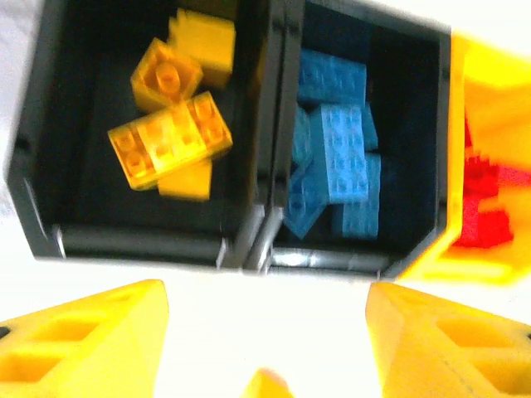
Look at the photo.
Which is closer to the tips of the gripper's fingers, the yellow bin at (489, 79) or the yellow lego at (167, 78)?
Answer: The yellow lego
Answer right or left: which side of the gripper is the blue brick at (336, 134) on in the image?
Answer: Right
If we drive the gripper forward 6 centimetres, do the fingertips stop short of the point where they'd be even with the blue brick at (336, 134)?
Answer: Yes
